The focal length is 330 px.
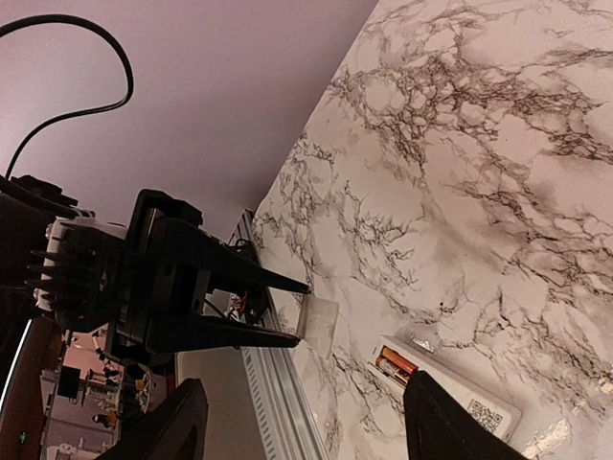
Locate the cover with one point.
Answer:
(319, 321)

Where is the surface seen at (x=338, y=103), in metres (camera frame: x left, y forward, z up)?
(-0.070, 0.551, 0.217)

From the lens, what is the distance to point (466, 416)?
0.213 feet

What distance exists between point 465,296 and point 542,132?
0.153 meters

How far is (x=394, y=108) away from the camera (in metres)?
0.408

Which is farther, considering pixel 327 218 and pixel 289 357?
pixel 327 218

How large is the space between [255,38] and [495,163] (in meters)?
0.541

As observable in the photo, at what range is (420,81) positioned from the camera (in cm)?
37.4

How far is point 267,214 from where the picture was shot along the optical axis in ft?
2.174

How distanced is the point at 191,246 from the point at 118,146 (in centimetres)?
58.9

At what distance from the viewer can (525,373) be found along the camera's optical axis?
176mm

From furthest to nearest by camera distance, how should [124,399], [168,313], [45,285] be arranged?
1. [124,399]
2. [168,313]
3. [45,285]

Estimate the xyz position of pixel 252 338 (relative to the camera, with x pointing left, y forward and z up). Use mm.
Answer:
(24, 165, -58)

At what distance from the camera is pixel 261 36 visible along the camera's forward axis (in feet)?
1.953

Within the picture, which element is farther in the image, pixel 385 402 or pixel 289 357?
pixel 289 357

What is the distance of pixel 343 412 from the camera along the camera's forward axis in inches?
12.27

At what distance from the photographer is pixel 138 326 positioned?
15.4 centimetres

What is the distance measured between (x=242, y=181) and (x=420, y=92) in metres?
0.465
